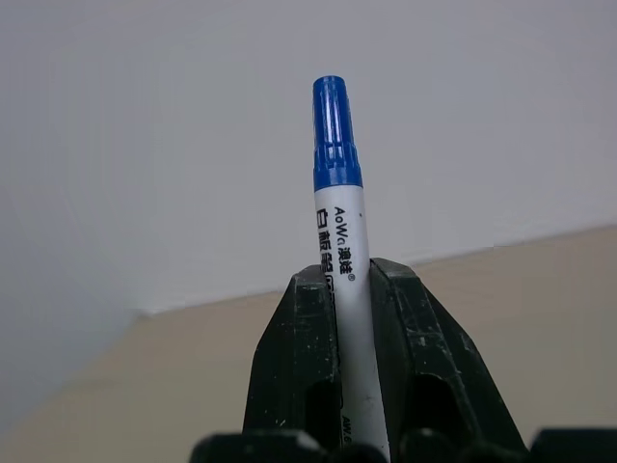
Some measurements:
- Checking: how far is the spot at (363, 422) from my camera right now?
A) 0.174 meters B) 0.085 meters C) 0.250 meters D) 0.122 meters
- B
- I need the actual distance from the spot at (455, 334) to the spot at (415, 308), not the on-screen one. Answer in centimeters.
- 0.8 centimeters
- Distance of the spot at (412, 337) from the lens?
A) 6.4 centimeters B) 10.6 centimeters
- A
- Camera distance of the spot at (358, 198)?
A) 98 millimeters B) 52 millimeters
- A
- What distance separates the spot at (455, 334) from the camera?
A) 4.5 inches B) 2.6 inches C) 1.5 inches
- B
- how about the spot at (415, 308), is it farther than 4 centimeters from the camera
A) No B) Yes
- B
